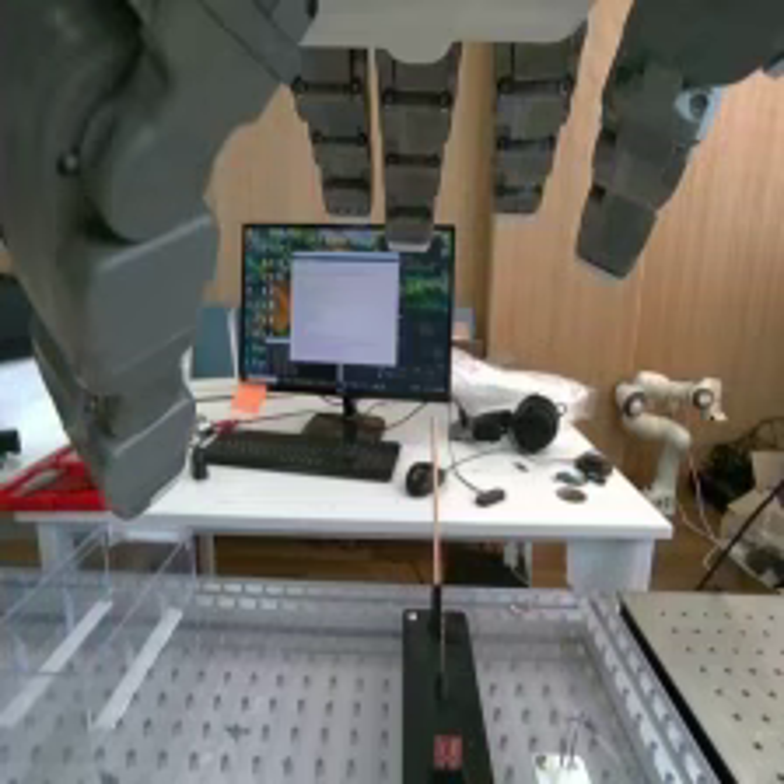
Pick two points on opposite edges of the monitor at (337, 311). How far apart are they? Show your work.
Physical span ~ 52.8 cm
Edges: (244, 308), (450, 315)
Span in the image = sqrt((450 - 244)**2 + (315 - 308)**2) = 206 px
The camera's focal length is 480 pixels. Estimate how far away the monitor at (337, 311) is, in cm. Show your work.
Depth = focal length * physical span / span in the image = 480 * 52.8 / 206 = 123.0 cm
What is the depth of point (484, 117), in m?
2.808
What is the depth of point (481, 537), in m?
0.881
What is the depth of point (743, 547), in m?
2.029
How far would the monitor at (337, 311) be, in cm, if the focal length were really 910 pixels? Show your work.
Depth = focal length * physical span / span in the image = 910 * 52.8 / 206 = 233.2 cm
